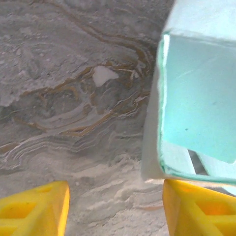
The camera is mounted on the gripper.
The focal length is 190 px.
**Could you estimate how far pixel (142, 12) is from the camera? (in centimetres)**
18.9 cm.

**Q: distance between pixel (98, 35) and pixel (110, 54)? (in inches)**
0.9 in.

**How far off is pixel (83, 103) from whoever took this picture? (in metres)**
0.155 m.

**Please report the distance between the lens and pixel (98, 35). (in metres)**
0.173 m.

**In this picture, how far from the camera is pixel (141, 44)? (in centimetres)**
18.0 cm.

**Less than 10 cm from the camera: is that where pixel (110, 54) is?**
No.

